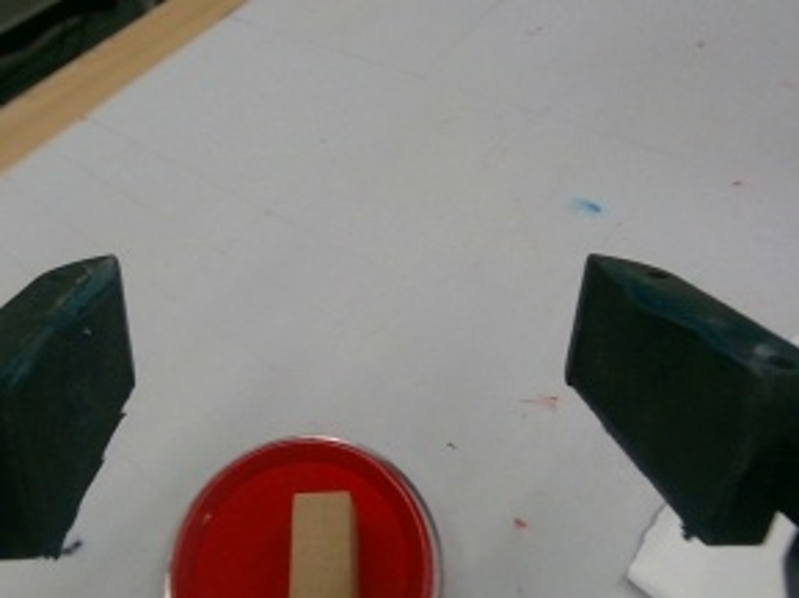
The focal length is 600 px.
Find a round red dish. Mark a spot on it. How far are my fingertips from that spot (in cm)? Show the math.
Where the fingertips would meet: pixel (346, 305), depth ≈ 10.8 cm
Round red dish: pixel (232, 549), depth ≈ 17.6 cm
Forward = object depth - fingertip depth = 17.6 - 10.8 = 6.8 cm
Right of the fingertips ≈ -3.0 cm
Down from the fingertips ≈ 6.9 cm
Distance = √(forward² + right² + down²) = √(6.8² + (-3.0)² + 6.9²) = 10.1 cm
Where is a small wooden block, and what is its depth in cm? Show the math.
Location: (326, 591)
Edges: (290, 570), (356, 570)
Apparent size = 356 - 290 = 66 px
Physical size ≈ 1.6 cm
Distance from the camera = focal length × physical size / apparent size = 600 × 1.6 / 66 = 14.5 cm
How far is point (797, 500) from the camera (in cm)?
7.0
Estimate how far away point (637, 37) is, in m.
0.308
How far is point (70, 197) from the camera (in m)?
0.306
